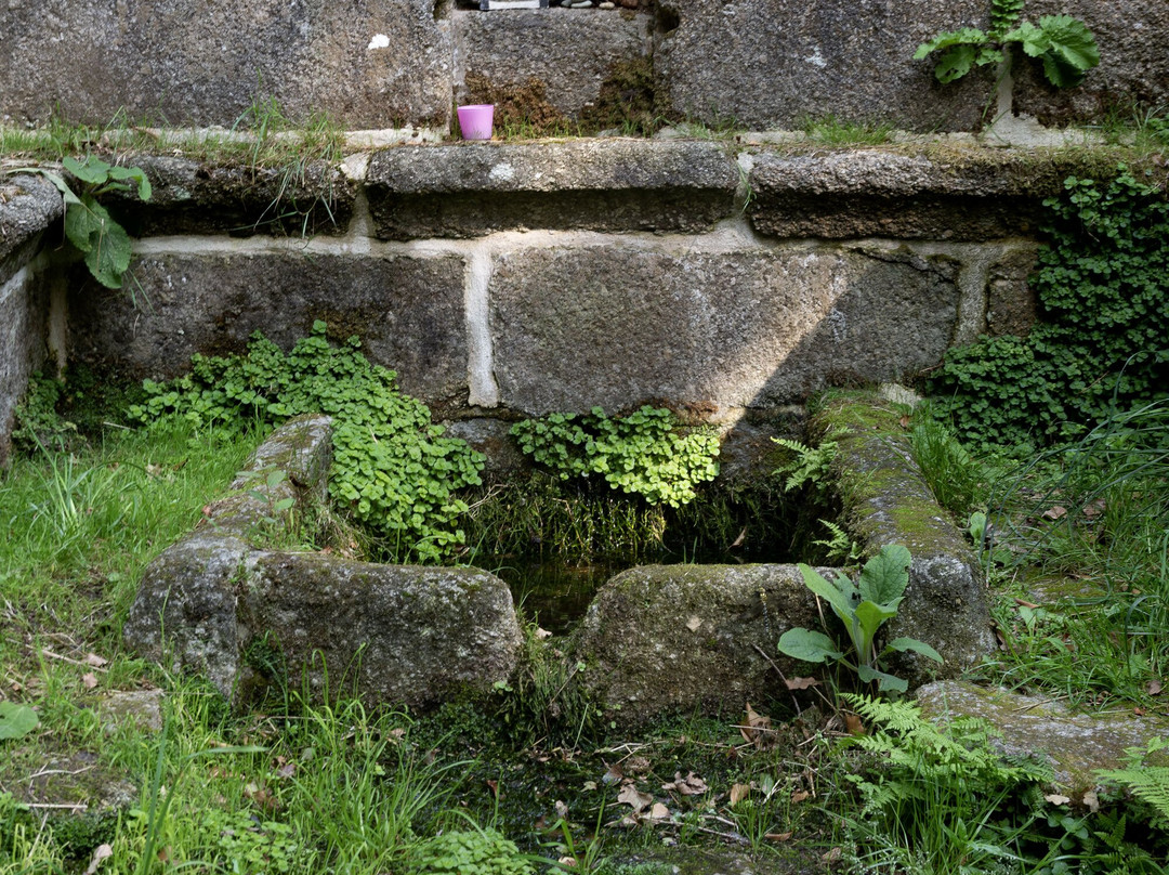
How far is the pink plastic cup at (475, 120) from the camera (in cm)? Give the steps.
Opposite edges: (457, 113), (494, 113)
Actual span ≈ 12.8 cm
Span in pixels = 494 − 457 = 37 px
Focal length ≈ 1010 px
Depth = focal length × actual span / span in pixels = 1010 × 12.8 / 37 = 349.4 cm
